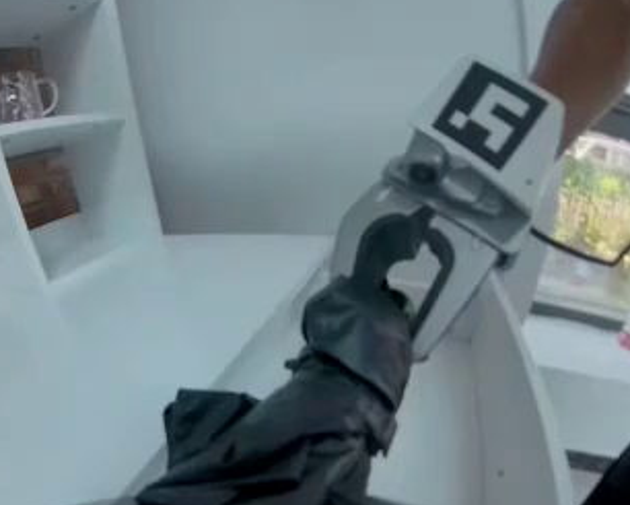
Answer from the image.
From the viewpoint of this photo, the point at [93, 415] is 16.4 centimeters away.
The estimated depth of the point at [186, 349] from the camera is 24.4 centimeters.
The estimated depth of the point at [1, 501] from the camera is 8.4 centimeters.
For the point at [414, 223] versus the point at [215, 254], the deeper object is the point at [215, 254].
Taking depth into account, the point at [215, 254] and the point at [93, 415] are 34.0 centimeters apart.
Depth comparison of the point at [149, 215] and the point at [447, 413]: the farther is the point at [149, 215].
